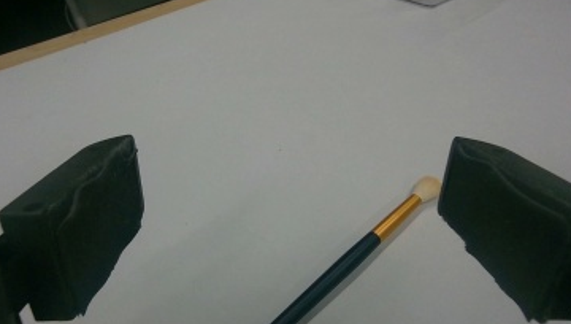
[request] What's the camera depth reading for the brush at pixel (344, 266) (inches)? No need to be exact. Return JSON.
[reply] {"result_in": 6}
[request] What's the camera depth reading for point (265, 235) (inches)? No need to be exact. Return JSON.
[reply] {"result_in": 7}
[request] What's the camera depth reading for point (148, 291) (inches)? No need to be exact. Return JSON.
[reply] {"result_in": 6}
[request] What's the camera depth reading for point (145, 170) (inches)? No need to be exact. Return JSON.
[reply] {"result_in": 8}
[request] What's the camera depth reading for point (83, 23) (inches)? No need to be exact. Return JSON.
[reply] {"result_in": 57}
[request] What's the camera depth reading for point (211, 26) (inches)? No need to be exact. Return JSON.
[reply] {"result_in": 15}
[request] For point (43, 145) and point (390, 307), which is farther from the camera? Return JSON.
[reply] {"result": "point (43, 145)"}
